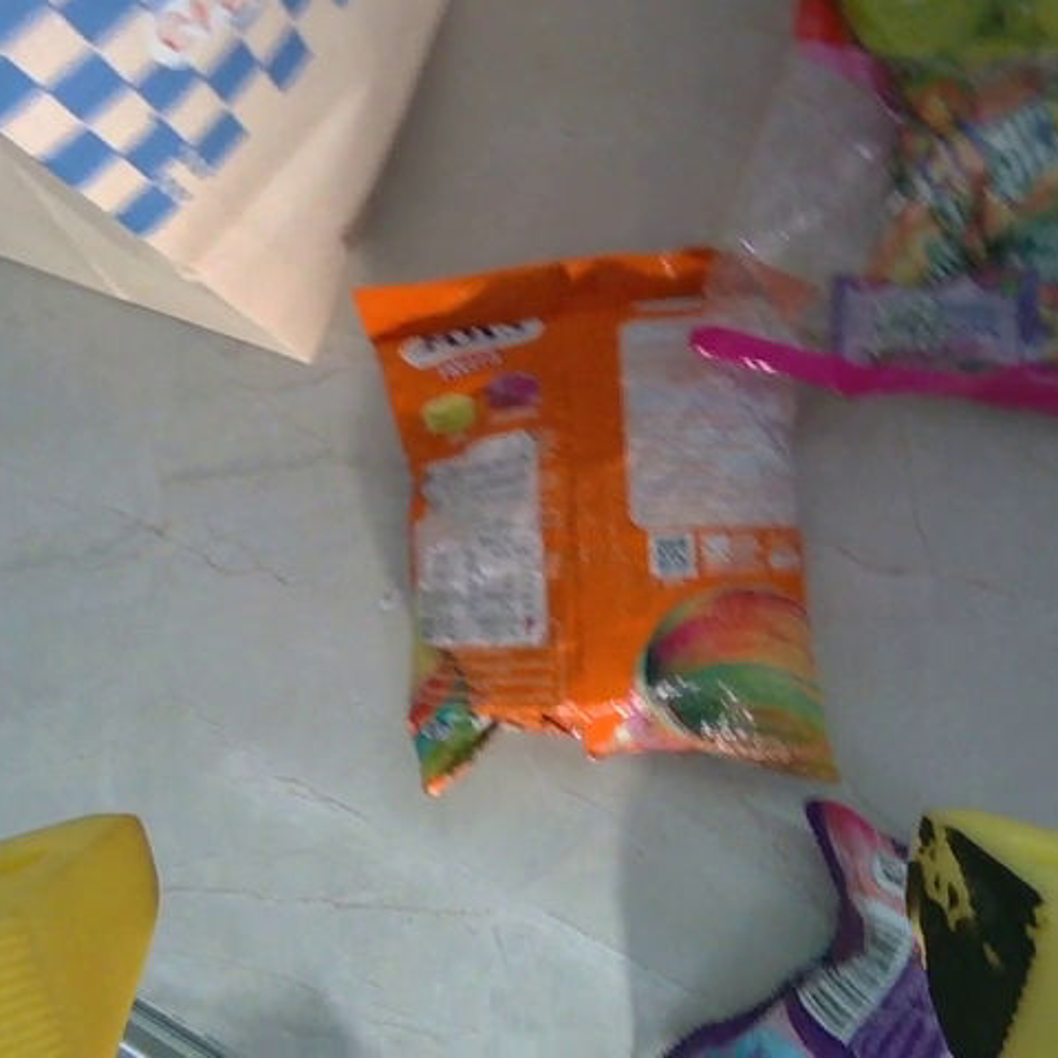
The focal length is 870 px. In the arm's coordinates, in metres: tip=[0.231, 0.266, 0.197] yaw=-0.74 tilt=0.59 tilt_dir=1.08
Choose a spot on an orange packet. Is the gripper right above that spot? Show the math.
Orange packet: at (591, 552)
Where the gripper would land: (613, 719)
Gap right in the image ≈ -0.004 m
Gap up in the image ≈ 0.045 m
Image right, in the arm's axes = (cos(yaw), sin(yaw)) = (cos(-0.74), sin(-0.74)) = (0.738, -0.674)
Image up, in the arm's axes = (-sin(yaw), cos(yaw)) = (0.674, 0.738)
Move = gap right · image right + gap up · image up = -0.004 · (0.738, -0.674) + 0.045 · (0.674, 0.738) = (0.027, 0.036) m
New position = tip + move = (0.231, 0.266) + (0.027, 0.036) = (0.258, 0.302) m
Distance to move = √(0.027² + 0.036²) = 0.045 m
Lined up (within 0.02 m)? 0.045 ≥ 0.02, so no
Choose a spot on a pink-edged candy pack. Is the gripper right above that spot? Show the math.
Pink-edged candy pack: at (1010, 265)
Where the gripper would land: (613, 719)
Gap right in the image ≈ 0.107 m
Gap up in the image ≈ 0.118 m
Image right, in the arm's axes = (cos(yaw), sin(yaw)) = (cos(-0.74), sin(-0.74)) = (0.738, -0.674)
Image up, in the arm's axes = (-sin(yaw), cos(yaw)) = (0.674, 0.738)
Move = gap right · image right + gap up · image up = 0.107 · (0.738, -0.674) + 0.118 · (0.674, 0.738) = (0.158, 0.015) m
New position = tip + move = (0.231, 0.266) + (0.158, 0.015) = (0.389, 0.281) m
Distance to move = √(0.158² + 0.015²) = 0.159 m
Lined up (within 0.02 m)? 0.159 ≥ 0.02, so no
